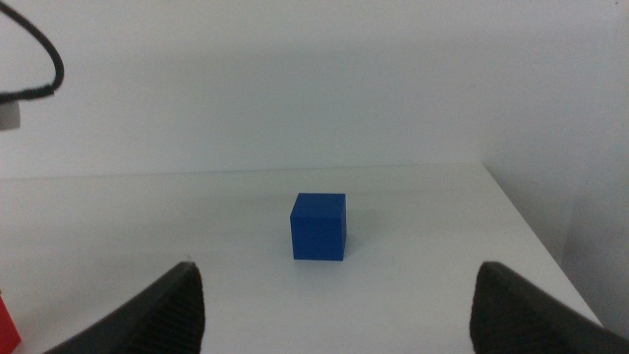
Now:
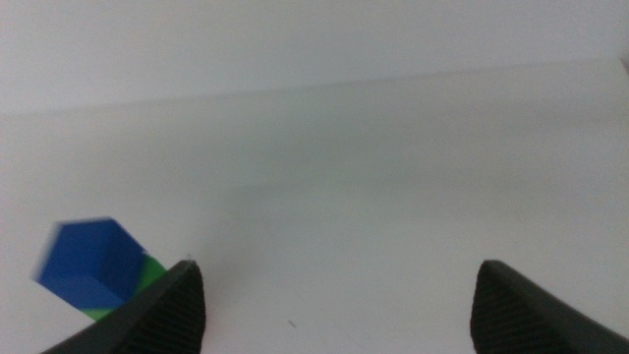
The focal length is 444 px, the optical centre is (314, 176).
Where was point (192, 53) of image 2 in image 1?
[77, 102]
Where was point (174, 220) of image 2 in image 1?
[7, 252]
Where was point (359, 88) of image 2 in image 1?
[243, 155]
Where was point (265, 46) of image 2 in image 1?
[155, 102]
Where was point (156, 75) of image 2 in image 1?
[34, 122]
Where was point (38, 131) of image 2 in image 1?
out of view
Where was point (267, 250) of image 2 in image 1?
[111, 278]
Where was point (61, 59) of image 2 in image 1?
out of view
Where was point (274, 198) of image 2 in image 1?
[134, 236]
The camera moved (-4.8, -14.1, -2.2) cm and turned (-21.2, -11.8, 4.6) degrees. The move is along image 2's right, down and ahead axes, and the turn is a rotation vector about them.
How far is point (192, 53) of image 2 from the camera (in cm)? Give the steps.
In image 1: (77, 102)
Lens distortion: small
With the camera's turn undone = (77, 102) rotated by (21.2, 11.8, -4.6) degrees = (151, -54)
Parallax in y = -54 - 53 = -107 px
Pixels from centre = -54 - 176 = -230 px
Depth = (focal length · move down - pixels from centre · move ahead) / parallax = (444 · (-14.1) - (-230) · (-2.2)) / (-107) = (-6260.4 - 506) / (-107) = -6766.4 / (-107) = 63.2 cm
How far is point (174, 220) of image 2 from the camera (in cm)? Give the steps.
In image 1: (7, 252)
Lens distortion: small
With the camera's turn undone = (7, 252) rotated by (21.2, 11.8, -4.6) degrees = (128, 105)
Parallax in y = 105 - 220 = -115 px
Pixels from centre = 105 - 176 = -71 px
Depth = (focal length · move down - pixels from centre · move ahead) / parallax = (444 · (-14.1) - (-71) · (-2.2)) / (-115) = (-6260.4 - 156.2) / (-115) = -6416.6 / (-115) = 55.8 cm
